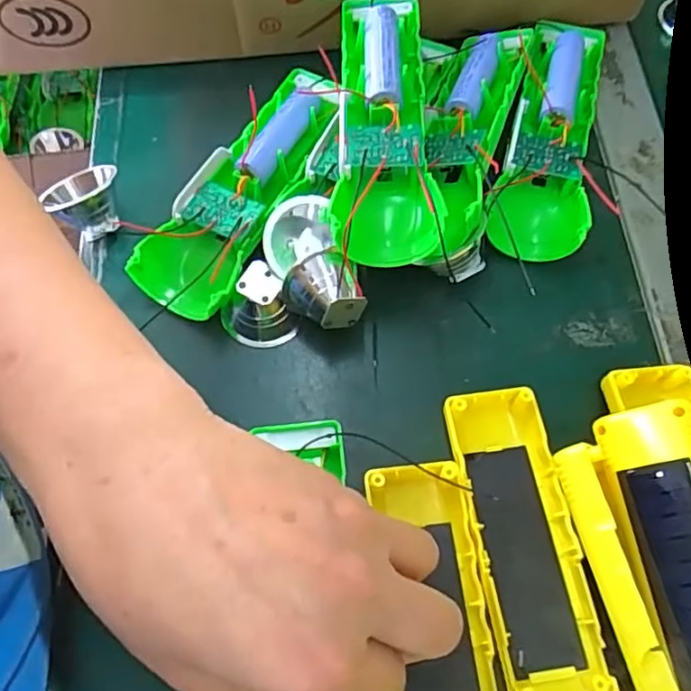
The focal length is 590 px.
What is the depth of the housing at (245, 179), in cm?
31.7
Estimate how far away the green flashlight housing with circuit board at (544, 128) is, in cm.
33.4
